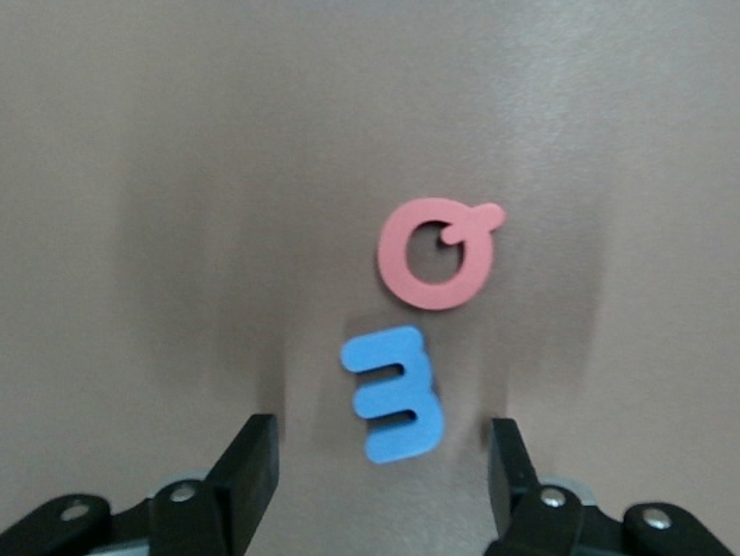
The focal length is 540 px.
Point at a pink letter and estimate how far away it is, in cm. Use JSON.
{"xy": [438, 254], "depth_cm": 16.2}
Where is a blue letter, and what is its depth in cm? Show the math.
Location: (395, 392)
Endpoints: (378, 330), (410, 457)
Size in pixels = sqrt((410 - 378)**2 + (457 - 330)**2) = 131 px
Actual size ~ 3.8 cm
Distance from the camera = focal length * actual size / size in pixels = 540 * 3.8 / 131 = 15.7 cm
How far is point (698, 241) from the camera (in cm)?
16.2
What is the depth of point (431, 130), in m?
0.162
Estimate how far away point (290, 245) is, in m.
0.163
